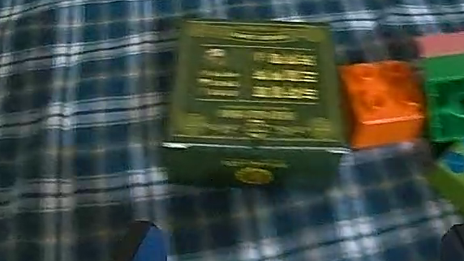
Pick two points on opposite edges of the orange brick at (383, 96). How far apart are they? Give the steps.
True span ≈ 3.6 cm
Endpoints: (379, 63), (389, 145)
Apparent span = √((389 − 379)² + (145 − 63)²) = 83 px
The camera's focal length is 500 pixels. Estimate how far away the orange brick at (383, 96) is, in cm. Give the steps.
Distance = focal length × true span ÷ apparent span = 500 × 3.6 ÷ 83 = 21.7 cm
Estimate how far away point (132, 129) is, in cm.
20.6
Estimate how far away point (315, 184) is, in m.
0.20
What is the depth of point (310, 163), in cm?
18.1
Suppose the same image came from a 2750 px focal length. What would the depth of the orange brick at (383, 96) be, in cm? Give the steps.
Distance = focal length × true span ÷ apparent span = 2750 × 3.6 ÷ 83 = 119.3 cm
